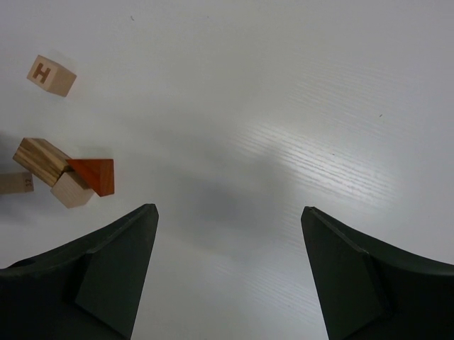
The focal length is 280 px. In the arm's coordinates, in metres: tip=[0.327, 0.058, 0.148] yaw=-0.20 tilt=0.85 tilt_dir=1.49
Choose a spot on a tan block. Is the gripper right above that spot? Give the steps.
Tan block: at (55, 79)
Where the gripper would land: (248, 191)
Offset right in the picture ≈ -0.210 m
Offset up in the picture ≈ 0.125 m
Picture right, in the arm's axes = (cos(yaw), sin(yaw)) = (cos(-0.20), sin(-0.20)) = (0.980, -0.199)
Picture up, in the arm's axes = (-sin(yaw), cos(yaw)) = (0.199, 0.980)
Move = offset right · picture right + offset up · picture up = -0.210 · (0.980, -0.199) + 0.125 · (0.199, 0.980) = (-0.181, 0.164) m
New position = tip + move = (0.327, 0.058) + (-0.181, 0.164) = (0.146, 0.222) m
Length of the move = √((-0.181)² + 0.164²) = 0.244 m
Lined up (within 0.02 m)? 0.244 ≥ 0.02, so no
